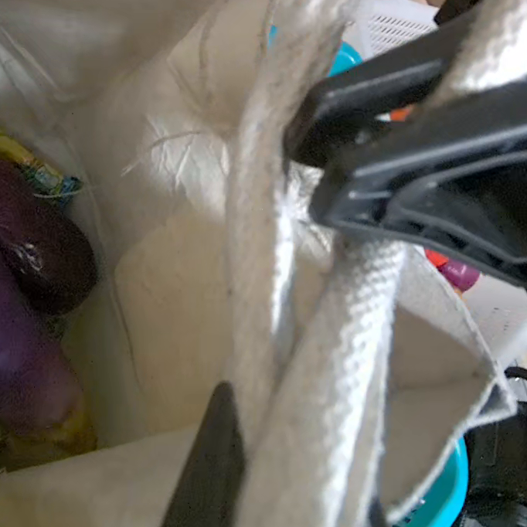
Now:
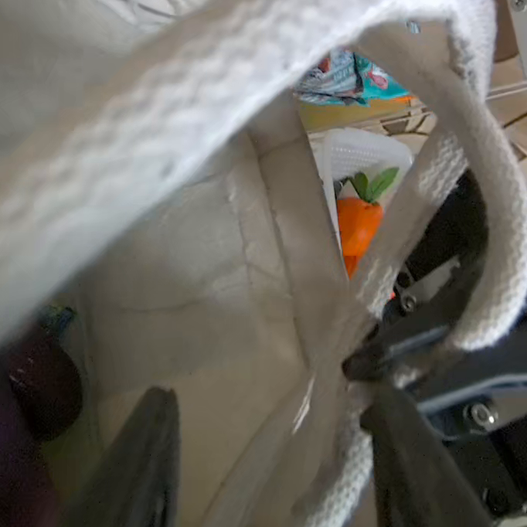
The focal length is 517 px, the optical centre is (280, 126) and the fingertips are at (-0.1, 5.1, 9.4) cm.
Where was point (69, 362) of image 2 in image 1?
[77, 231]
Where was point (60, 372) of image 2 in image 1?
[67, 242]
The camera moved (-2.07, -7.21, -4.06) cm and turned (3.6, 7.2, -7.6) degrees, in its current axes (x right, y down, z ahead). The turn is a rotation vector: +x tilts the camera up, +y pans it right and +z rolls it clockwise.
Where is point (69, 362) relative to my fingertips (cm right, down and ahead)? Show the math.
Same point in image 1: (77, 231)
Lens distortion: small
With the camera's turn undone = (77, 231) rotated by (-3.6, -7.2, 7.6) degrees = (-21, 238)
Shift in y = 238 − 362 = -124 px
Pixels from centre = 238 − 126 = 112 px
Depth = (focal length × move down − pixels from centre × move ahead) / shift = (517 × (-7.21) − 112 × (-4.06)) / (-124) = (-3727.57 − (-454.72)) / (-124) = -3272.85 / (-124) = 26.4 cm
Right of the camera ≈ -10.9 cm
Down from the camera ≈ 11.3 cm
Offset = (right, down, depth) − fingertips = (-10.9, 11.3, 26.4) − (-0.1, 5.1, 9.4) = (-10.8, 6.2, 17.0) cm
Between the fingers? no
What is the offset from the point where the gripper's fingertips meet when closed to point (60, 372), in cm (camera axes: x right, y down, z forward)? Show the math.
Same point in image 1: (67, 242)
Lens distortion: small
With the camera's turn undone = (67, 242) rotated by (-3.6, -7.2, 7.6) degrees = (-35, 249)
Shift in y = 249 − 372 = -123 px
Pixels from centre = 249 − 126 = 123 px
Depth = (focal length × move down − pixels from centre × move ahead) / shift = (517 × (-7.21) − 123 × (-4.06)) / (-123) = (-3727.57 − (-499.38)) / (-123) = -3228.19 / (-123) = 26.2 cm
Right of the camera ≈ -11.2 cm
Down from the camera ≈ 11.7 cm
Offset = (right, down, depth) − fingertips = (-11.2, 11.7, 26.2) − (-0.1, 5.1, 9.4) = (-11.1, 6.6, 16.8) cm
Between the fingers? no
